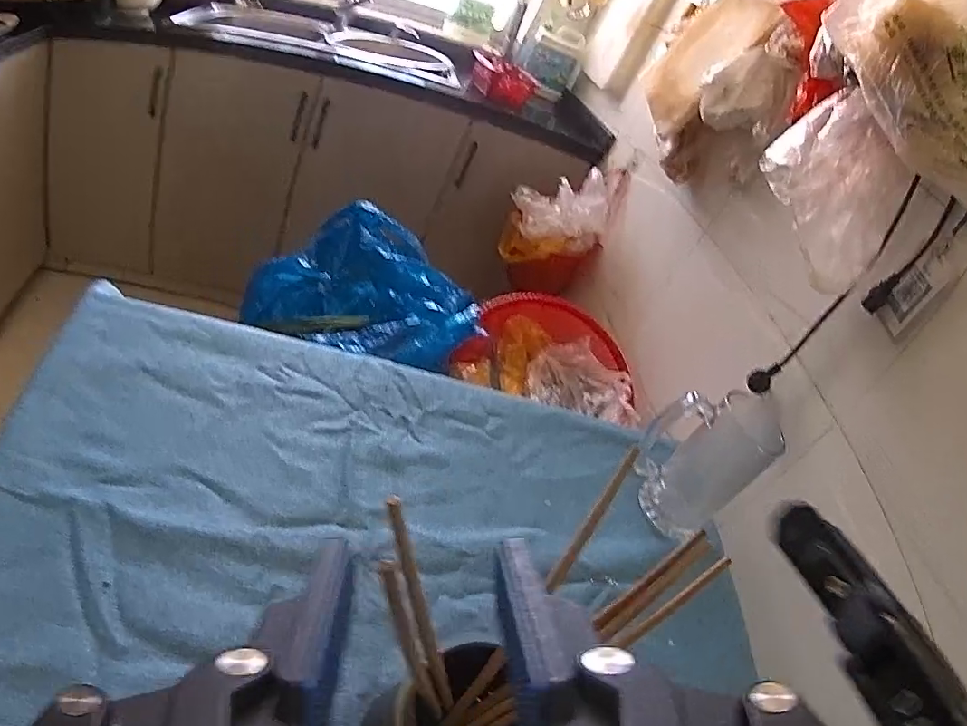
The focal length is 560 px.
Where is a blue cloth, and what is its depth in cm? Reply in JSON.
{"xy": [177, 460], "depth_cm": 39.5}
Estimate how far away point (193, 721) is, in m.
0.061
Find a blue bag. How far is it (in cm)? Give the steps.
Position in the image: (359, 288)
Edges: (282, 256), (478, 309)
Apparent size = sqrt((478 - 282)^2 + (309 - 256)^2) = 203 px
Real size ≈ 29.2 cm
Depth = focal length * real size / apparent size = 560 * 29.2 / 203 = 80.6 cm
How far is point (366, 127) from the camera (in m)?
1.190
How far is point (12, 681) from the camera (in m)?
0.240
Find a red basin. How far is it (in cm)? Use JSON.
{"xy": [549, 352], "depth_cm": 96.1}
